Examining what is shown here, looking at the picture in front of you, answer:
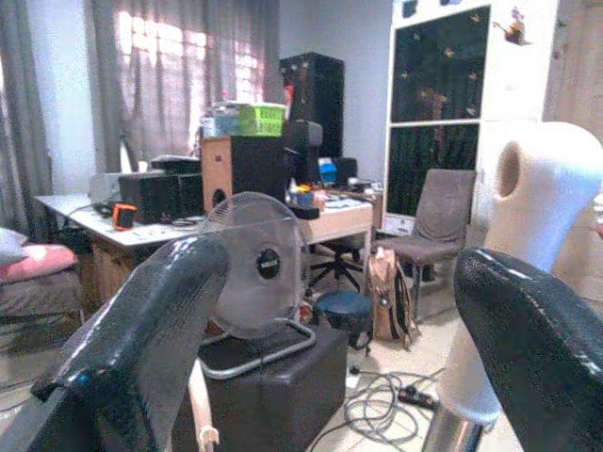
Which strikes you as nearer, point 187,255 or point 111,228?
point 187,255

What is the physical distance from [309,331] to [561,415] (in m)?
1.308

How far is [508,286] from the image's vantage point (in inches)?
3.15

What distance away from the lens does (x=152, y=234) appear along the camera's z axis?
1254mm

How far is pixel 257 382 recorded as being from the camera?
3.617 feet

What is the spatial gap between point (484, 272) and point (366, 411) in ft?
4.816

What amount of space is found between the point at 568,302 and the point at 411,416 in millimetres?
1505

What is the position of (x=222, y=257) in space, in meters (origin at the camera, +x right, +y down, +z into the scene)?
(-0.020, 0.008, 0.097)

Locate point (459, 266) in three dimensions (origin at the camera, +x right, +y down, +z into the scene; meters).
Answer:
(0.041, 0.011, 0.101)

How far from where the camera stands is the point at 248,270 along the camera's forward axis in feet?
3.804

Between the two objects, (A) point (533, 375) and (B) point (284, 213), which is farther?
(B) point (284, 213)

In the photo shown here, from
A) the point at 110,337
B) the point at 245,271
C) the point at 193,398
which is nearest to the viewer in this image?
the point at 110,337

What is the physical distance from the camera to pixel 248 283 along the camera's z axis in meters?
1.159

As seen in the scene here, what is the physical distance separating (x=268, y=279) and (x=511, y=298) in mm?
1130

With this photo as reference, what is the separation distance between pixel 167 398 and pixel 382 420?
57.80 inches

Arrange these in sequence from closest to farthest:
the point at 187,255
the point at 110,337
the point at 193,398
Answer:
the point at 110,337
the point at 187,255
the point at 193,398

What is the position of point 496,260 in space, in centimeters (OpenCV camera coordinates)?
(4.4, 0.8, 8.8)

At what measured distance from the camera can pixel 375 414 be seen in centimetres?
137.5

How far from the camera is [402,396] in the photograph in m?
1.457

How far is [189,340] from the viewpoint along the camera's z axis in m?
0.078

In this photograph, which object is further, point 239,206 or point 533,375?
point 239,206

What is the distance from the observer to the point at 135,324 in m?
0.064

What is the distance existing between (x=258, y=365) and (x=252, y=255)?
327mm
